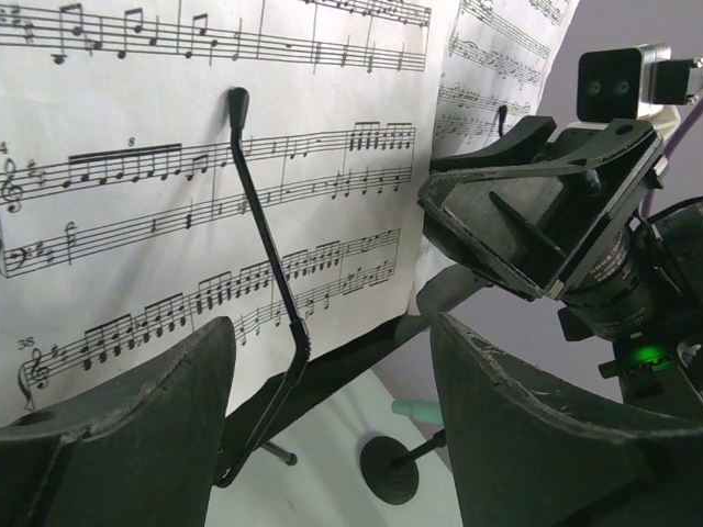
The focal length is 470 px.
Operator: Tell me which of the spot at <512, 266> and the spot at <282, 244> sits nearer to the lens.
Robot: The spot at <282, 244>
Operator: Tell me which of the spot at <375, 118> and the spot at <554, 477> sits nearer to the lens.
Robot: The spot at <554, 477>
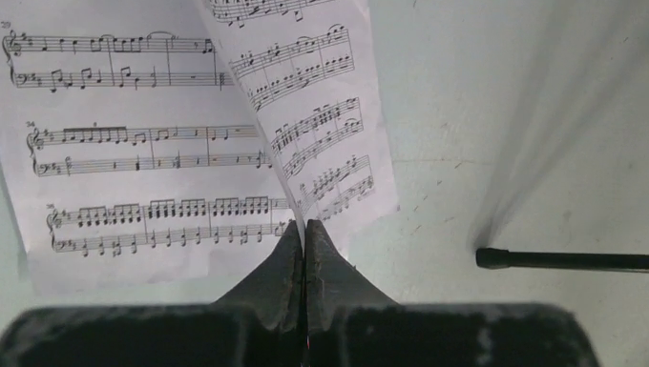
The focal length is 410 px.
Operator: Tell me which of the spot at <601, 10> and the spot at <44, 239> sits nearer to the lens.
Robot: The spot at <44, 239>
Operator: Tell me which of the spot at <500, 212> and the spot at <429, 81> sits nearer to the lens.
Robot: The spot at <429, 81>
